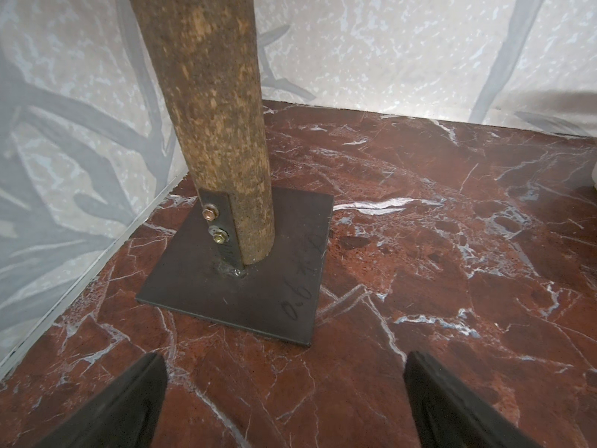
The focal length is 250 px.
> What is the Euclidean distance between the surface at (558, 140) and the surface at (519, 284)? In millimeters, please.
236
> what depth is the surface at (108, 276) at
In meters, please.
0.210
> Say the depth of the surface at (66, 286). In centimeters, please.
25.0
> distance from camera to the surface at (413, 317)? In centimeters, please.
18.8
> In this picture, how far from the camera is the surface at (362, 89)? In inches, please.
15.8
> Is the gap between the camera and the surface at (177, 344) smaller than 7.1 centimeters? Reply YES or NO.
NO
